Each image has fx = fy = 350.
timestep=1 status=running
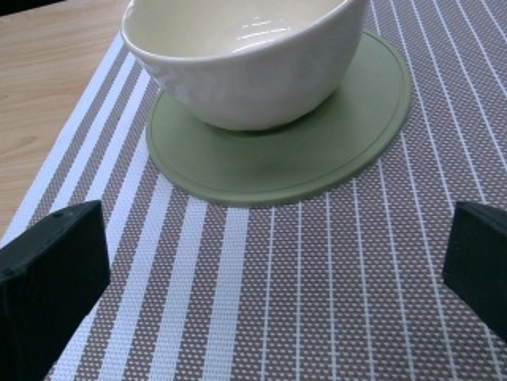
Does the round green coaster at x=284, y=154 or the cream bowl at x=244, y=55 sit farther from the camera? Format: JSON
{"answer": "round green coaster"}
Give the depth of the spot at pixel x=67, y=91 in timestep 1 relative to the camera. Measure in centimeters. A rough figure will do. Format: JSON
{"answer_cm": 28}
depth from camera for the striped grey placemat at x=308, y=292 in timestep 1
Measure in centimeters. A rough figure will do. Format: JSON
{"answer_cm": 14}
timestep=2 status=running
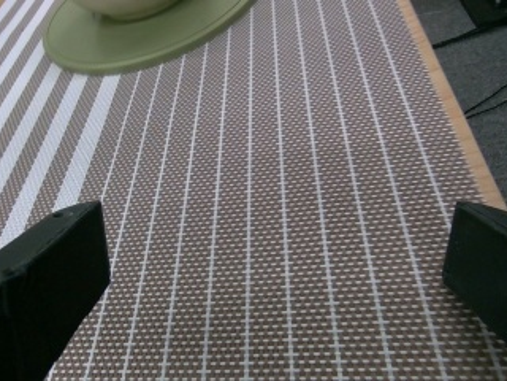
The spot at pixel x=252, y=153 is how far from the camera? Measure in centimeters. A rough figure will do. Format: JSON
{"answer_cm": 14}
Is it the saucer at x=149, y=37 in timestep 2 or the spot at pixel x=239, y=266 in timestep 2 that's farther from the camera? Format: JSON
{"answer": "saucer at x=149, y=37 in timestep 2"}
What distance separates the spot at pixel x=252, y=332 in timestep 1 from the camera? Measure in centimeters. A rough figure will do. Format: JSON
{"answer_cm": 14}
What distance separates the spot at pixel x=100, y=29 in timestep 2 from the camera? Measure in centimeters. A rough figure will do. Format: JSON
{"answer_cm": 22}
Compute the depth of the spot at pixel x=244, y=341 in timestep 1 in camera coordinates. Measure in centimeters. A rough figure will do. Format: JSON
{"answer_cm": 13}
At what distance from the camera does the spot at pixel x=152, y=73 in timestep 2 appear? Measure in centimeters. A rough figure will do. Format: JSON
{"answer_cm": 19}
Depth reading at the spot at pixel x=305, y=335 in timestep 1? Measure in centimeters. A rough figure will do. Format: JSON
{"answer_cm": 13}
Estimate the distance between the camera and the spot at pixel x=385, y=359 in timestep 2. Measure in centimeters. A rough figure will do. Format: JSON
{"answer_cm": 9}
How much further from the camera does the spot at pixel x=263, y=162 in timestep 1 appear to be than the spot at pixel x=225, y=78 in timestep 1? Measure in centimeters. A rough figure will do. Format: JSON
{"answer_cm": 5}
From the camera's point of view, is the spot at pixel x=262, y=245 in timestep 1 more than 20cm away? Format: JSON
{"answer": false}
